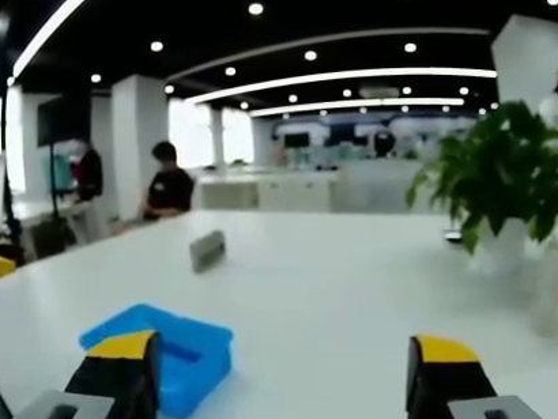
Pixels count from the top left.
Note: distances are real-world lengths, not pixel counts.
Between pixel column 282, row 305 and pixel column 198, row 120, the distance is 5218 millimetres.
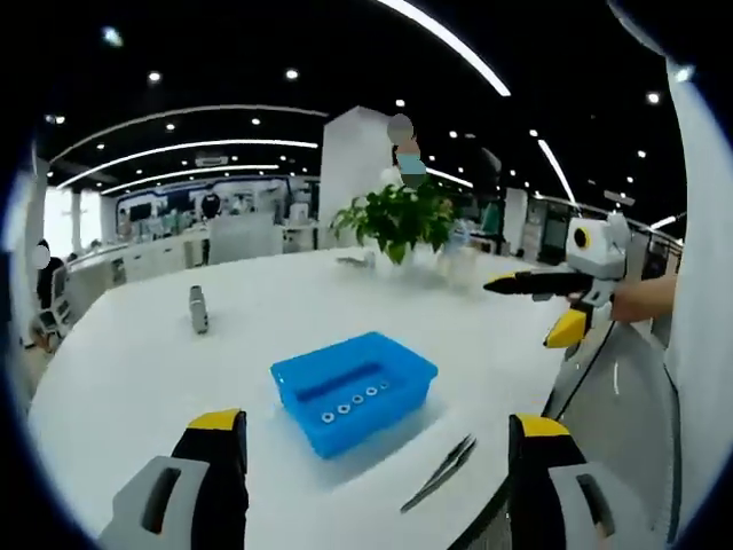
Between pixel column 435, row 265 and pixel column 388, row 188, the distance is 441 millimetres.
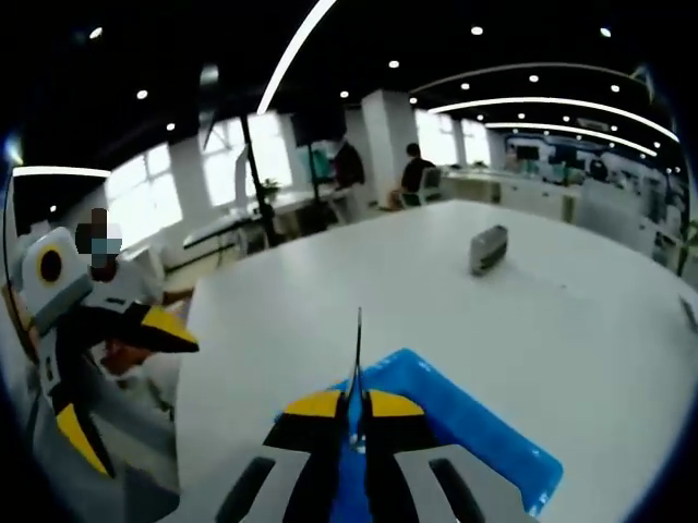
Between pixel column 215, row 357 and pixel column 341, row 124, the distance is 1779 millimetres.
